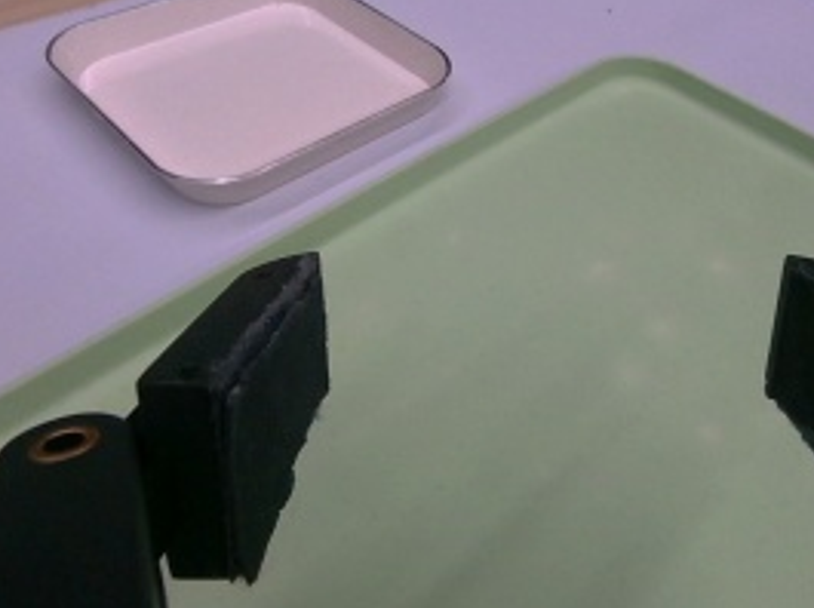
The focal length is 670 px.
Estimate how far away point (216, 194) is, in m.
0.274
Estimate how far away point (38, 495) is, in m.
0.059
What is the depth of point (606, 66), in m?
0.359
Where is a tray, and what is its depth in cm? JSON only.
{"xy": [253, 75], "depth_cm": 34.7}
